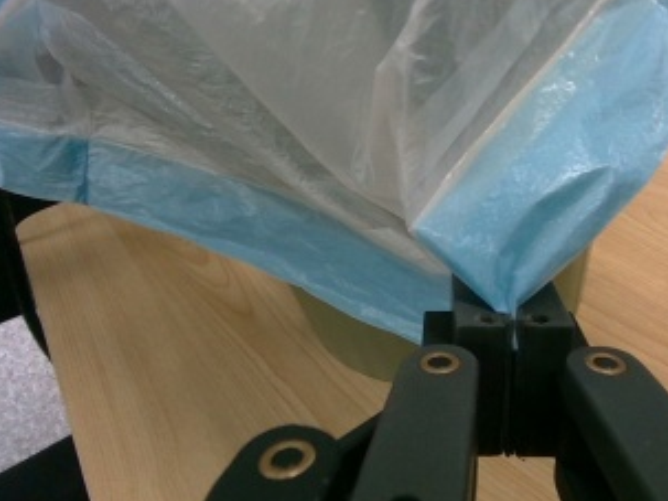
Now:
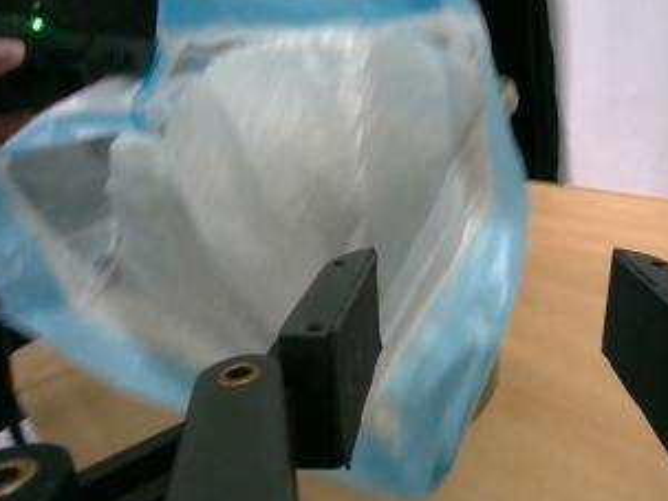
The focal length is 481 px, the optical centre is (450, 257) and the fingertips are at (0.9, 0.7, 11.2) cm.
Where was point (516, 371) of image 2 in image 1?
[606, 285]
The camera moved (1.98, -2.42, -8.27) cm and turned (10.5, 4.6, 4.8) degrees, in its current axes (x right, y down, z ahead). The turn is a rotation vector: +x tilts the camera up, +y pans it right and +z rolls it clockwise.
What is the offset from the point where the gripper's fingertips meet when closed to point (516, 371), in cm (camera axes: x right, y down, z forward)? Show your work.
Same point in image 1: (606, 285)
Lens distortion: small
Corrected for the turn = (606, 285) rotated by (-10.5, -4.6, -4.8) degrees = (573, 362)
Parallax in x = 573 − 516 = 57 px
Pixels from centre = 573 − 450 = 123 px
Depth = (focal length × move right − pixels from centre × move ahead) / parallax = (481 × 1.98 − 123 × (-8.27)) / 57 = (952.38 − (-1017.21)) / 57 = 1969.59 / 57 = 34.6 cm
Right of the camera = (x − centre x) × depth / focal length = (516 − 450) × 34.6 / 481 = 4.7 cm
Down from the camera = (y − centre y) × depth / focal length = (371 − 257) × 34.6 / 481 = 8.2 cm
From the fingertips = (right, down, depth) − fingertips = (4.7, 8.2, 34.6) − (0.9, 0.7, 11.2) = (3.8, 7.5, 23.4) cm
Is that point where the fingertips would close? no
